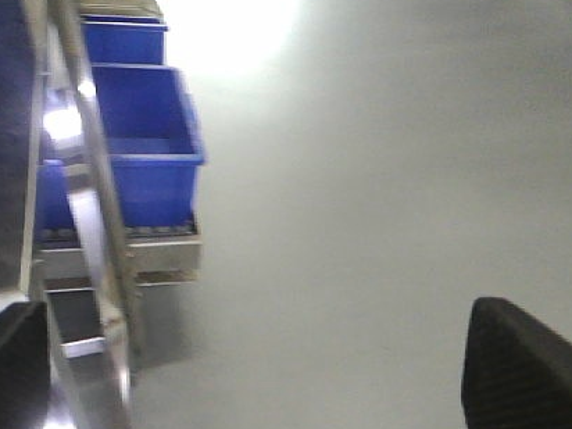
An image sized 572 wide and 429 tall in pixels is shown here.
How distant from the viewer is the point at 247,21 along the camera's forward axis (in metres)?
2.452

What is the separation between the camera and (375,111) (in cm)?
201.0

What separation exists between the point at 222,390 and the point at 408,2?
5.978 ft

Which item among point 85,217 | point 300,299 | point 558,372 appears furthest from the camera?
point 300,299

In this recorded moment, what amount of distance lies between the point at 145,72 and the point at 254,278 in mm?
507

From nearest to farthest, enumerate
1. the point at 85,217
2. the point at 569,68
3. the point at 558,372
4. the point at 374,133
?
the point at 558,372 → the point at 85,217 → the point at 374,133 → the point at 569,68

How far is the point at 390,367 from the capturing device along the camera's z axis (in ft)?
4.414

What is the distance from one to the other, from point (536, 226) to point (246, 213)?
686mm

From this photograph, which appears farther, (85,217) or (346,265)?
(346,265)

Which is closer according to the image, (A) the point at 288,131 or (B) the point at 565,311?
(B) the point at 565,311

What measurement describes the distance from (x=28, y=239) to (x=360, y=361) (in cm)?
97.8

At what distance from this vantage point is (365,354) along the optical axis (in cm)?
136.4

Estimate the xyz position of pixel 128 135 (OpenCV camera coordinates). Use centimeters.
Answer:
(-35.9, -18.0, 154.2)

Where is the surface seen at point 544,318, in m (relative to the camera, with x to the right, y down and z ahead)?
(0.527, 0.212, 1.447)

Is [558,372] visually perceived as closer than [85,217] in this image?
Yes

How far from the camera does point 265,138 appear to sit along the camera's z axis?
1905 mm

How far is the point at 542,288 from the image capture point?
1.510 meters

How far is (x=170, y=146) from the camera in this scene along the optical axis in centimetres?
149.7

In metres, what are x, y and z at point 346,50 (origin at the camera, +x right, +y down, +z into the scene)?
(0.203, -0.552, 2.293)

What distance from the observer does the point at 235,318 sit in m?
1.417

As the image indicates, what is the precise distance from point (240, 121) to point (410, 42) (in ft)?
2.474

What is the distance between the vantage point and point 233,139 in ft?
6.224

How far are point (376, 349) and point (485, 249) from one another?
1.306 ft
